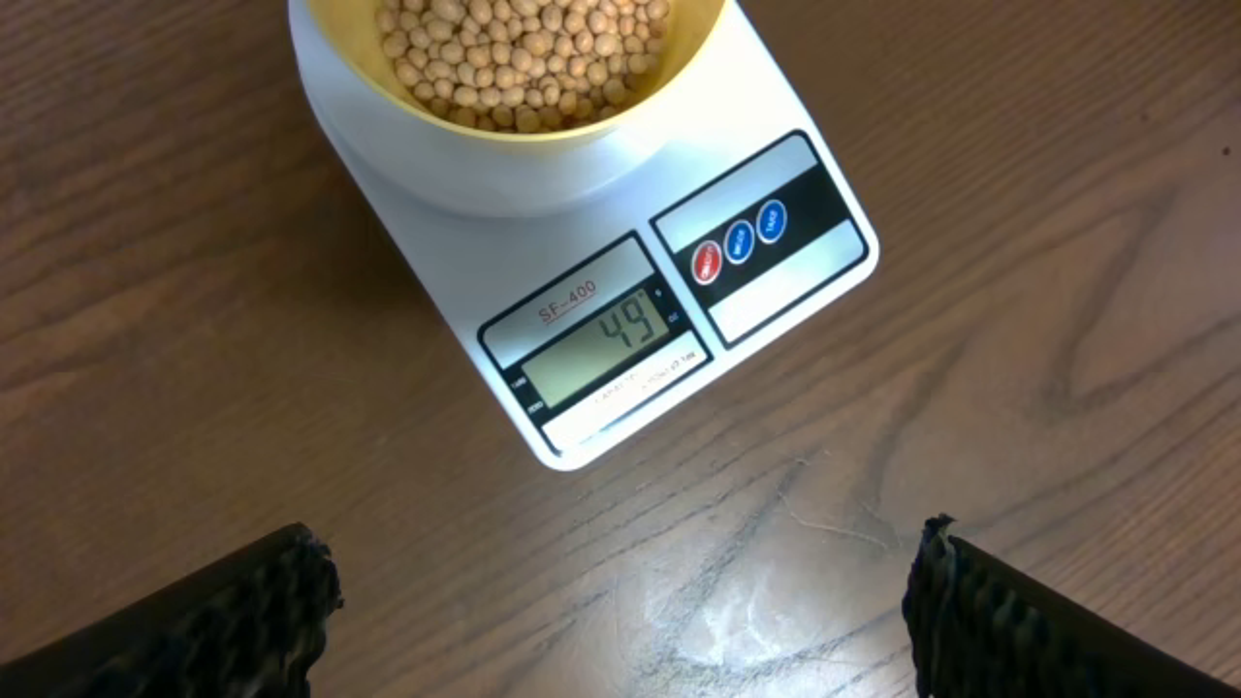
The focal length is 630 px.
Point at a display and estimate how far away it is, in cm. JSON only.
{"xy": [592, 349], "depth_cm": 22.5}
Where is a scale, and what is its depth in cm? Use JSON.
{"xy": [609, 297], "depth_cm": 22.5}
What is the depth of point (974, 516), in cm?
25.5
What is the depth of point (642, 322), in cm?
22.7
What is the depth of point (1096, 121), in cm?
26.4
